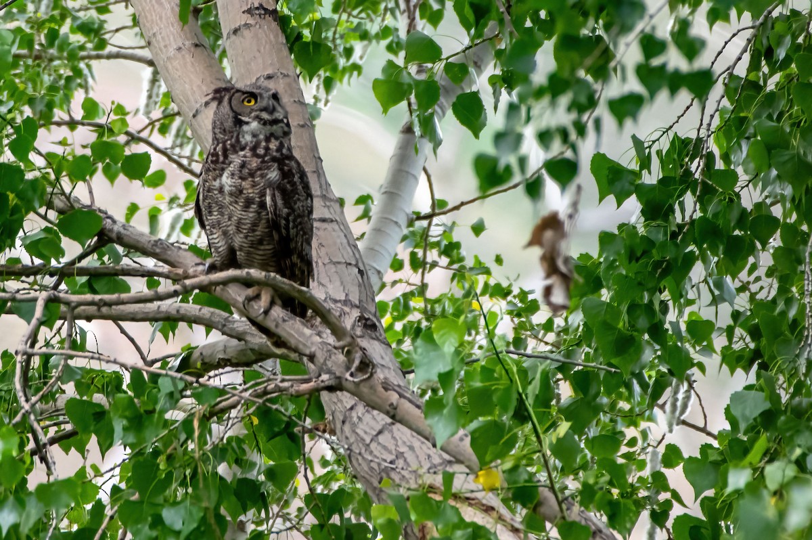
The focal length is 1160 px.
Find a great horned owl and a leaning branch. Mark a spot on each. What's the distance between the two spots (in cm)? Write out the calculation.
Great horned owl: pixel (256, 190), depth ≈ 231.0 cm
Leaning branch: pixel (132, 137), depth ≈ 237.4 cm
Gap across the image ≈ 28.6 cm
Depth gap = 237.4 − 231.0 = 6.4 cm
Distance = √(gap across the image² + depth gap²) = √(28.6² + 6.4²) = 29.3 cm
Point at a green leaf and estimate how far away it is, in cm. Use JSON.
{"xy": [612, 178], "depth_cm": 173.7}
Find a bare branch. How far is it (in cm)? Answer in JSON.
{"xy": [410, 175], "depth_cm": 277.1}
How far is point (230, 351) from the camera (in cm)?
245.0
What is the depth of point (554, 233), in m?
1.27
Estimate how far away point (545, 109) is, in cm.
133.2
